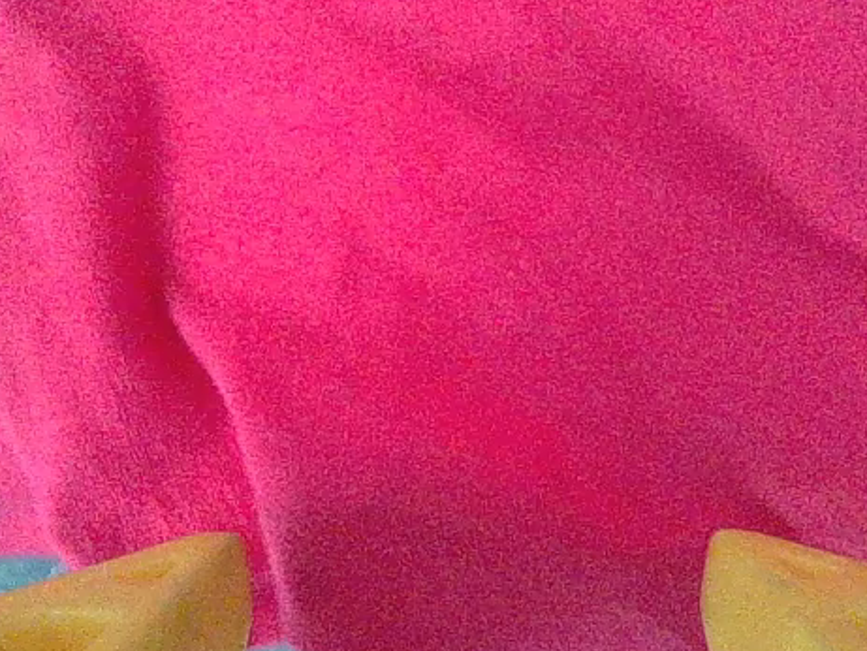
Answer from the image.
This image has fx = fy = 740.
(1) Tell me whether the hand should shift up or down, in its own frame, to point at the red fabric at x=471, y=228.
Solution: up
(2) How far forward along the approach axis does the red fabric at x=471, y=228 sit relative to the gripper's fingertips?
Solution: about 1.7 inches
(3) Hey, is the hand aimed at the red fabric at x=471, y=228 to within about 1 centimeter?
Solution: nope
